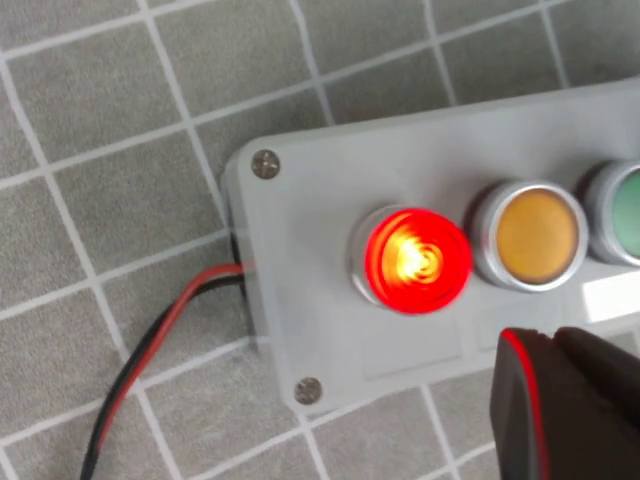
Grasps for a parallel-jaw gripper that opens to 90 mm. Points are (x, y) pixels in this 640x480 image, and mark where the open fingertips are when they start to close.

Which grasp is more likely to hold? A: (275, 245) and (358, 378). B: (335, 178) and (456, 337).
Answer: B

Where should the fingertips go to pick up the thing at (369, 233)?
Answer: [[381, 355], [416, 165]]

